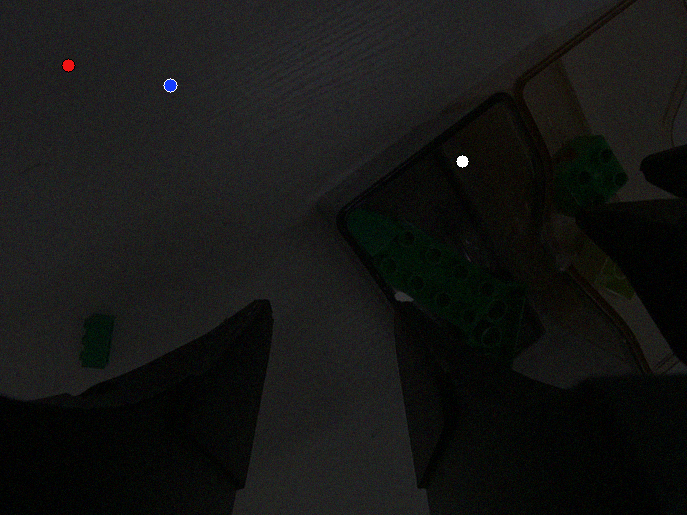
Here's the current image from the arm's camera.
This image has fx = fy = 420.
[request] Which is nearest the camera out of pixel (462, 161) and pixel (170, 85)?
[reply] Pixel (170, 85)
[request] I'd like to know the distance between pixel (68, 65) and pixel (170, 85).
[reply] 0.039 m
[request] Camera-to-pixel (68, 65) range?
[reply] 0.168 m
